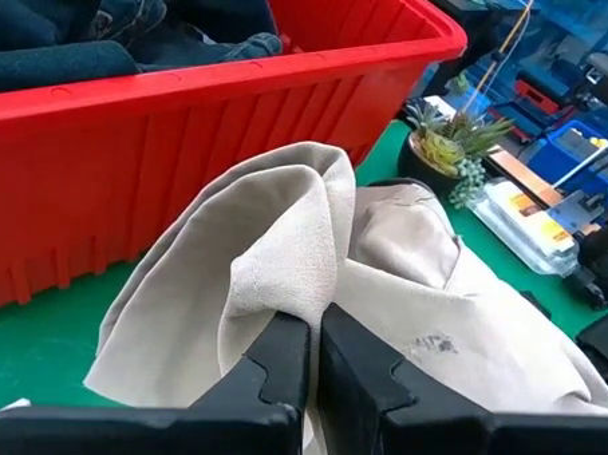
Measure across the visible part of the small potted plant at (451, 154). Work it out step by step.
Real size ≈ 11.7 cm
Opposite edges: (443, 195), (460, 113)
Apparent size = √((460 - 443)² + (195 - 113)²) = 84 px
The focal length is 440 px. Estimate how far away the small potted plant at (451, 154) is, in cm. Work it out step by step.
Distance from the camera = focal length · real size / apparent size = 440 · 11.7 / 84 = 61.3 cm
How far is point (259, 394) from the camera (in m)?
0.061
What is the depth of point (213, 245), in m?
0.144
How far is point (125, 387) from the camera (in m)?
0.157
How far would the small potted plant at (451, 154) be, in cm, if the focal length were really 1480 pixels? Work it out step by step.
Distance from the camera = focal length · real size / apparent size = 1480 · 11.7 / 84 = 206.1 cm
